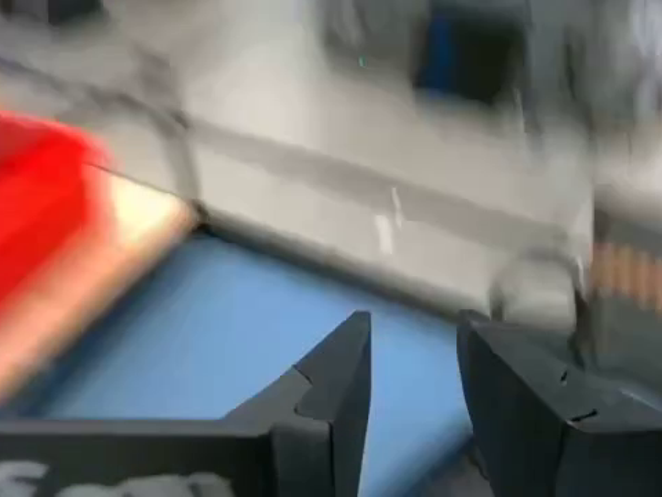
<question>From where this photo was taken, how far away is the spot at pixel (112, 268) (cm)? Roughly is fine.</question>
<answer>35</answer>
<question>From where this photo was taken, how far away is the spot at pixel (277, 315) (cm)? Roughly is fine.</question>
<answer>38</answer>
<question>From where this photo was taken, how far away is the spot at pixel (3, 414) (cm)? Roughly is fine.</question>
<answer>29</answer>
<question>From where this photo was taken, how far away is the spot at pixel (139, 391) (cm)? Roughly is fine.</question>
<answer>33</answer>
<question>From where this photo was taken, how far away is the spot at pixel (22, 378) (cm)? Roughly is fine.</question>
<answer>29</answer>
